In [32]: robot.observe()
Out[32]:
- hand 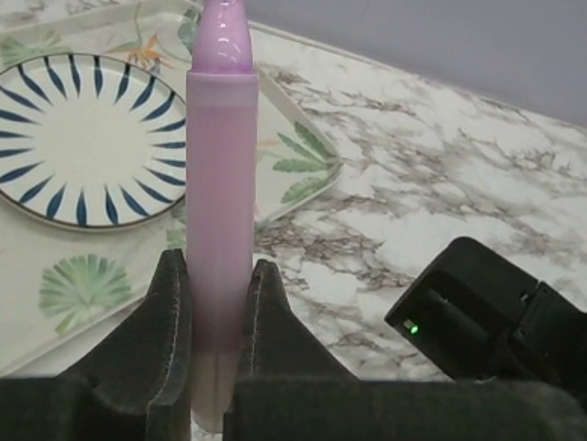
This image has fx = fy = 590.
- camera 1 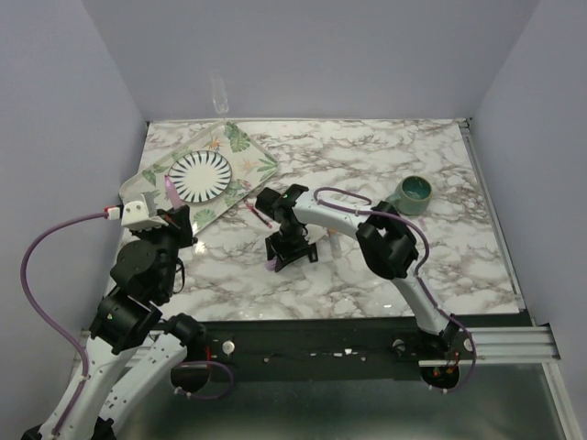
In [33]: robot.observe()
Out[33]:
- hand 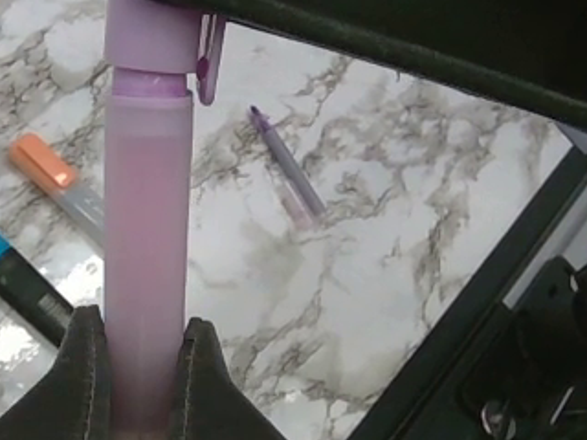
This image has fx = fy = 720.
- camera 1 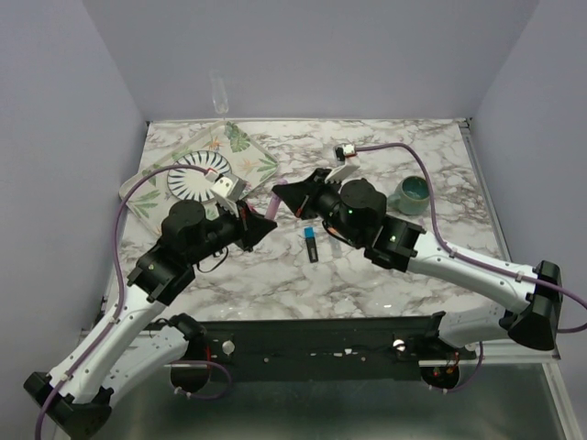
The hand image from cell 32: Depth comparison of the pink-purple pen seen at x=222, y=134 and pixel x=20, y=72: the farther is pixel x=20, y=72.
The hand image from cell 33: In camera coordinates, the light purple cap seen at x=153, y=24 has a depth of 108 mm.
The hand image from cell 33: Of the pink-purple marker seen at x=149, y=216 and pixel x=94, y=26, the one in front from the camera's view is the pink-purple marker seen at x=149, y=216.
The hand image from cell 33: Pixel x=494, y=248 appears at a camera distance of 644 mm.
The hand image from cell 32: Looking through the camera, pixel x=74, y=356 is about 427 mm away.
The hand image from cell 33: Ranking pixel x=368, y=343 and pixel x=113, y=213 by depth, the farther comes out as pixel x=368, y=343.
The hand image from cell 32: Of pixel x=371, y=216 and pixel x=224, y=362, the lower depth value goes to pixel x=224, y=362.
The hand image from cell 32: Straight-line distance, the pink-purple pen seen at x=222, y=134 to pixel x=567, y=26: 768 mm.
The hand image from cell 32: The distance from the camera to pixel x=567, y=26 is 754 mm.
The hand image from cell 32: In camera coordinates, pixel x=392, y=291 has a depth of 573 mm.
